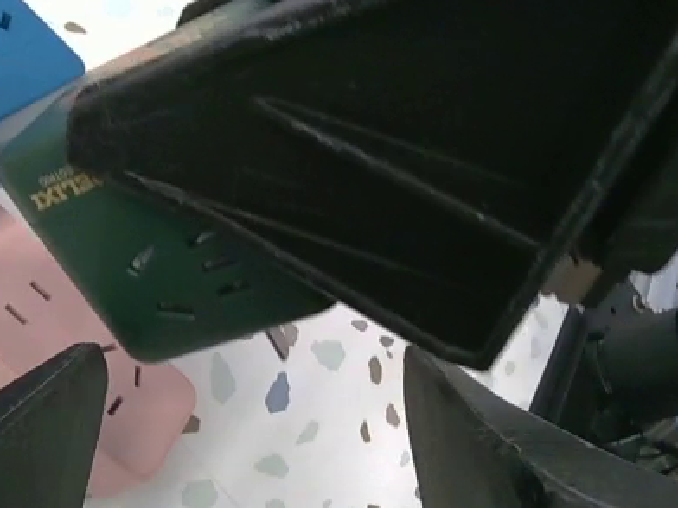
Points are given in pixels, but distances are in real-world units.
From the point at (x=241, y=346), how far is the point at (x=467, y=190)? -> Around 200 mm
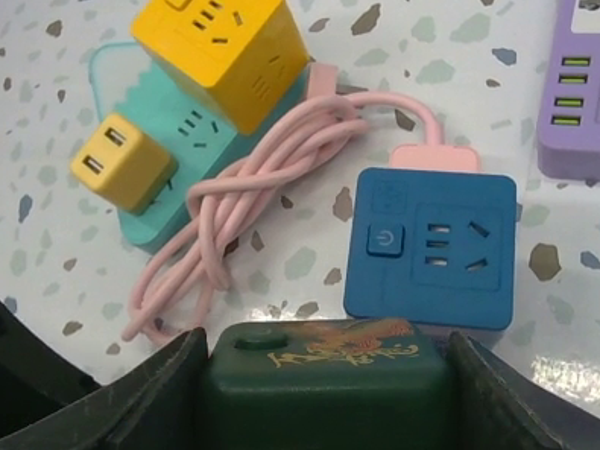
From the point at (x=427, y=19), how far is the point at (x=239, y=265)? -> Around 183 mm
